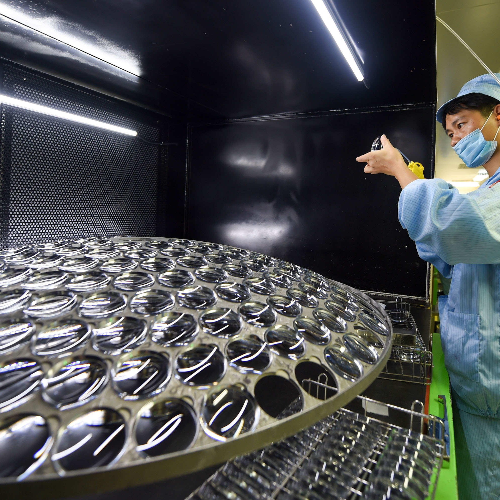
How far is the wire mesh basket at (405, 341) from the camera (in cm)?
133.8
